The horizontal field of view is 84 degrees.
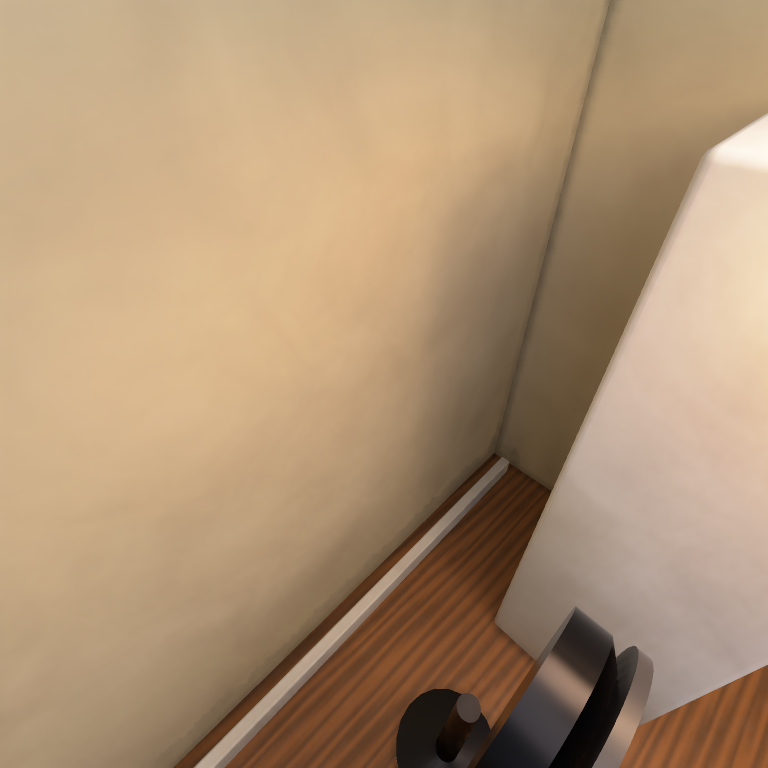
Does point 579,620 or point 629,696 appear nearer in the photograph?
point 629,696

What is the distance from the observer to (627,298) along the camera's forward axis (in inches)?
59.79

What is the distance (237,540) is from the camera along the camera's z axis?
1.132m

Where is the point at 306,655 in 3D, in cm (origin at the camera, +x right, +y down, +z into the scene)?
(-29.7, 104.2, 162.0)

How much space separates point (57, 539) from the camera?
75.4cm

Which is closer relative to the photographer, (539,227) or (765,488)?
(765,488)

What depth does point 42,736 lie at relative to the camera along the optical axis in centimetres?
96.3

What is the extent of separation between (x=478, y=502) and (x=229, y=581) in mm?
1428

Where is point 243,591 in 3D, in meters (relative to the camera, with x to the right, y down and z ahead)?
(-0.424, 0.627, 1.275)

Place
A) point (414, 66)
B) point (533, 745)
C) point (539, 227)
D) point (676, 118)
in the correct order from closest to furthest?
point (533, 745) < point (414, 66) < point (676, 118) < point (539, 227)

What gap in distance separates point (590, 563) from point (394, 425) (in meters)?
0.704

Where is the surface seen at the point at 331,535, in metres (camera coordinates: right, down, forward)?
(-0.188, 0.543, 1.513)

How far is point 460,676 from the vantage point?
1688 millimetres

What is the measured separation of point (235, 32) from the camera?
1.901ft

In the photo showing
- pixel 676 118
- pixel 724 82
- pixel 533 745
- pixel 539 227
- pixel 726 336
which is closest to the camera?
pixel 533 745

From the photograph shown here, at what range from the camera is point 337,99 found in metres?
0.732

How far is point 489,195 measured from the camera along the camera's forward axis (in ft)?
3.934

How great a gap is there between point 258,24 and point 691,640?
154.4cm

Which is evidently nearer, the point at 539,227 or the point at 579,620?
the point at 579,620

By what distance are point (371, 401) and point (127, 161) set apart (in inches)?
33.49

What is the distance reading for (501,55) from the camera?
0.966 metres

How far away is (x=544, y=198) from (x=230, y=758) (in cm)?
220.3

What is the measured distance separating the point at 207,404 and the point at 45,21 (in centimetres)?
58.3
